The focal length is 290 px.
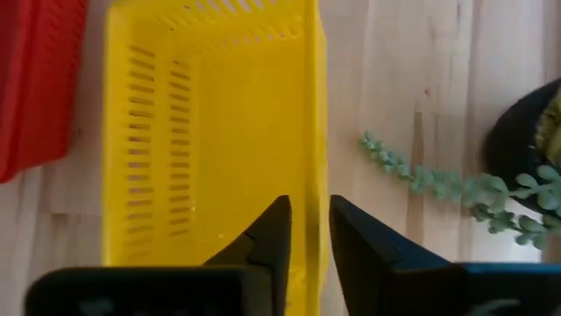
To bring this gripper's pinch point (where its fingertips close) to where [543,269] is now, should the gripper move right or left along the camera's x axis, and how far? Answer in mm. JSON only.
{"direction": "right", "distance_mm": 22}

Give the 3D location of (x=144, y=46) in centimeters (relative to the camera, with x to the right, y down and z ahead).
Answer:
(-7.5, -5.9, 15.0)

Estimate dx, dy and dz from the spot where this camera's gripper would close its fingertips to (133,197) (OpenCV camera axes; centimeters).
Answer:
(-8.9, 0.1, 3.7)

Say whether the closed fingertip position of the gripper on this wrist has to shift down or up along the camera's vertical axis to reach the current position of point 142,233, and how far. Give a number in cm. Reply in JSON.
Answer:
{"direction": "down", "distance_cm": 2.1}

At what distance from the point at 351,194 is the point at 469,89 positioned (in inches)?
5.28

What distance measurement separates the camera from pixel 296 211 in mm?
177

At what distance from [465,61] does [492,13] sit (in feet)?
0.17

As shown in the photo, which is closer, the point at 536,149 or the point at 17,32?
the point at 17,32

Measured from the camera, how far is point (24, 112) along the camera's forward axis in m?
0.14

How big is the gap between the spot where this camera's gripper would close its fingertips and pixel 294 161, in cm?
7.3

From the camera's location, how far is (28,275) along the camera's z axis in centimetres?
19.4

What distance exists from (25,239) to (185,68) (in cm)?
16.2

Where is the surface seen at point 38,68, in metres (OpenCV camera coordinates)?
(-0.134, -0.049, 0.153)

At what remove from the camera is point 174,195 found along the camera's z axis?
0.17 m

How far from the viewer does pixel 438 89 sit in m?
0.23

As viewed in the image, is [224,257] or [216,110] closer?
[224,257]

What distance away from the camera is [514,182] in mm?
179

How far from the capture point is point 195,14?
0.497 ft

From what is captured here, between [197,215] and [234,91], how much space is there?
0.279 ft

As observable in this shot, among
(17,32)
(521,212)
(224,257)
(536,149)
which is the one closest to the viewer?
(224,257)

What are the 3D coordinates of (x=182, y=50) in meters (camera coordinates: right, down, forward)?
(-0.063, -0.067, 0.175)

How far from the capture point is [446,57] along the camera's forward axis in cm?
23.5

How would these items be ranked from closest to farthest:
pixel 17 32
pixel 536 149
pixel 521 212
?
pixel 17 32, pixel 536 149, pixel 521 212

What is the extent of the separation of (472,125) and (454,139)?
2.0cm

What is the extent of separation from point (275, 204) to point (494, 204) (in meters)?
0.17

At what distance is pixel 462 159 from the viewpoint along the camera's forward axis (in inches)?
9.08

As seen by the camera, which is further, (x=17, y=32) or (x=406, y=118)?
(x=406, y=118)
